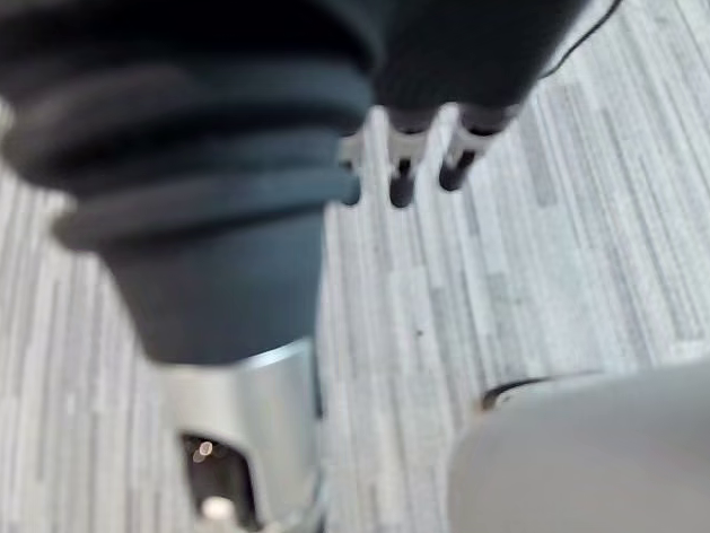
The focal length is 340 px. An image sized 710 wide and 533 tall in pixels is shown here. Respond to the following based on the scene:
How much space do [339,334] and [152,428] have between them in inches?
18.19

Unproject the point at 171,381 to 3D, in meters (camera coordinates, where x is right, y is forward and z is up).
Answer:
(-0.024, 0.043, -0.015)

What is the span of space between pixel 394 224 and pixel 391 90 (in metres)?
0.577

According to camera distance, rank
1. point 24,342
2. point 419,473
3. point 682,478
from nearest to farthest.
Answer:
point 682,478 < point 419,473 < point 24,342

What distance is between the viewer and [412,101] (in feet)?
0.257

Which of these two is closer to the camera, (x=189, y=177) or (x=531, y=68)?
(x=189, y=177)

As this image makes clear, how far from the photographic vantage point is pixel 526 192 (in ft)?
1.914

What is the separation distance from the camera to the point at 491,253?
22.46 inches

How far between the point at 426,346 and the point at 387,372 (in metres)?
0.078

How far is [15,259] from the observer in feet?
3.074

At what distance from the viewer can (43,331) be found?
0.843m

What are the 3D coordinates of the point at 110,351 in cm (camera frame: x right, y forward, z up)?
(-57.9, 78.2, -20.1)

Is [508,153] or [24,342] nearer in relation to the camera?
[508,153]

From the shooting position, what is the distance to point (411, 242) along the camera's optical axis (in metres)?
0.623

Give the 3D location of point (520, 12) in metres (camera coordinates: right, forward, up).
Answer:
(0.028, 0.060, 0.043)

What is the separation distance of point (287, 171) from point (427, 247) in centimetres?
57.4

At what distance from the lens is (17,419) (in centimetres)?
79.3

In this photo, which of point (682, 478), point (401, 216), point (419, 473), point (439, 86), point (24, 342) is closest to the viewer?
point (439, 86)

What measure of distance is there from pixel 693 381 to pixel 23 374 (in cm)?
123.4

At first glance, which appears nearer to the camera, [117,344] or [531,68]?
[531,68]

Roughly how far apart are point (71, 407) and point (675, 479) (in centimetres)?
104.9

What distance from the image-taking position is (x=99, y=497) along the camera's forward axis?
69.7 centimetres

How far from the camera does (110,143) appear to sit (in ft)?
0.140
